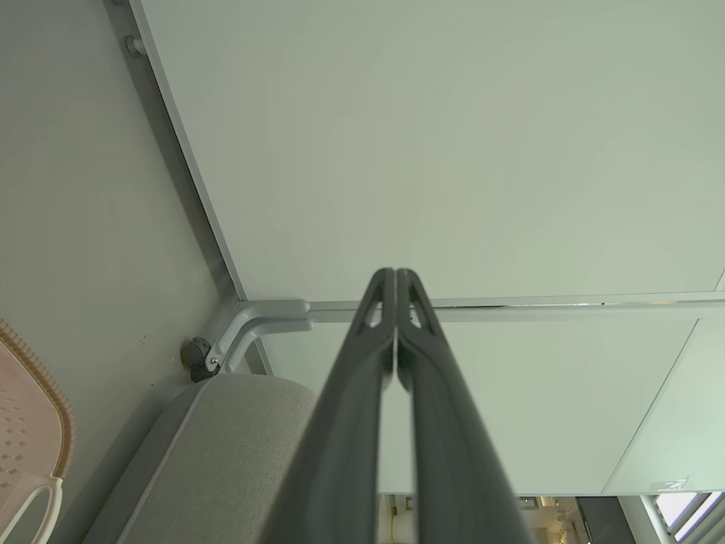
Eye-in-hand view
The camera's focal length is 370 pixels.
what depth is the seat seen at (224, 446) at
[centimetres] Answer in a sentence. From where the picture was taken, the seat seen at (224, 446) is about 62.4 cm away.
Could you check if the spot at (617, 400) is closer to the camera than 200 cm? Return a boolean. True
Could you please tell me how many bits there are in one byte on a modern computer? Eight bits
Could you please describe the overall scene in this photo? The view is tilted sideways and shows large pale panels with a metal frame and a caster wheel resting near a grey floor. A grey padded object and part of a pink basket-like item are at the lower left, and two dark gripper fingers reach up the middle. A cluttered area of the room and a bright window are partly visible at the lower right.
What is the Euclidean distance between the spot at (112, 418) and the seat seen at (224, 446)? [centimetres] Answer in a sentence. The Euclidean distance from the spot at (112, 418) to the seat seen at (224, 446) measures 20.2 cm.
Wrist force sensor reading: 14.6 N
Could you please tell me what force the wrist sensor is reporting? The wrist sensor is reporting a force of 14.6 N.
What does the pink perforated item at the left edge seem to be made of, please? Plastic
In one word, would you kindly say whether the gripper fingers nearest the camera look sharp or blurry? Blurry
